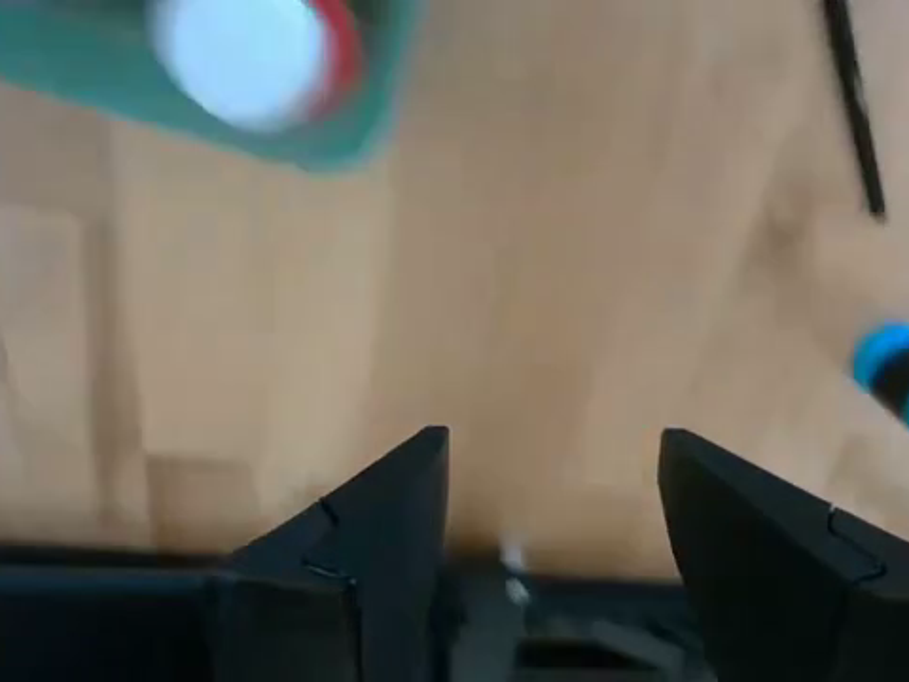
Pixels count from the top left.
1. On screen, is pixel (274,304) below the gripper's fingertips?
No.
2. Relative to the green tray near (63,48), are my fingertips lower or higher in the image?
Lower.
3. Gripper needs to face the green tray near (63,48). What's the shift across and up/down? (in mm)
146 mm left; 79 mm up.
